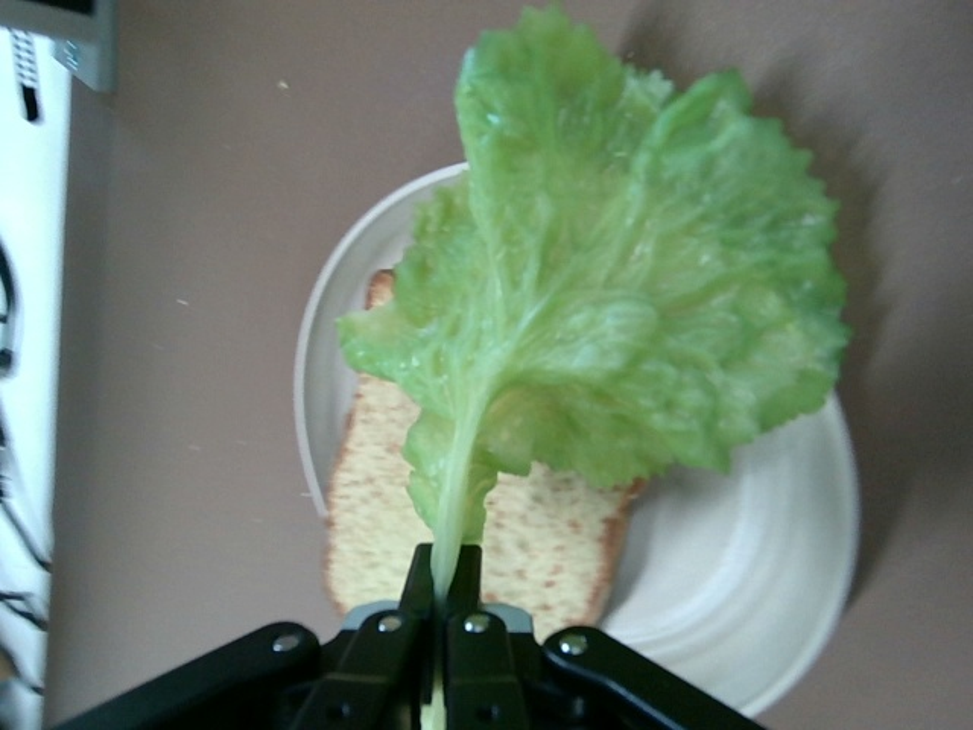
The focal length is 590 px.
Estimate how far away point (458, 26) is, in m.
0.20
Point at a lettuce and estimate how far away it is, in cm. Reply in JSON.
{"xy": [616, 304], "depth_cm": 13.6}
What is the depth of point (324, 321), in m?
0.23
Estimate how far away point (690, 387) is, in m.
0.14
